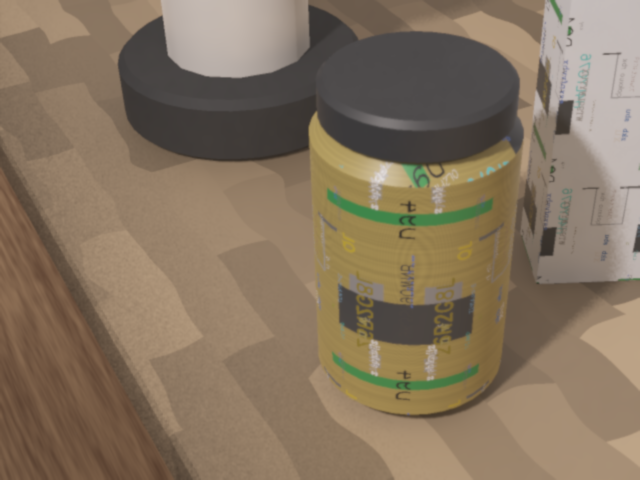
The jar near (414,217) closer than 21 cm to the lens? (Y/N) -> N
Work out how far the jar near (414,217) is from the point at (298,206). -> Around 17.2 cm.
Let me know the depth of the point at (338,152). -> Its depth is about 31.3 cm.
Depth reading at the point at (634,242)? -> Maybe 41.2 cm.
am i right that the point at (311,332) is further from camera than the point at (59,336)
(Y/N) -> N
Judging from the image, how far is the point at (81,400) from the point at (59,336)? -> Straight line: 13.0 cm.
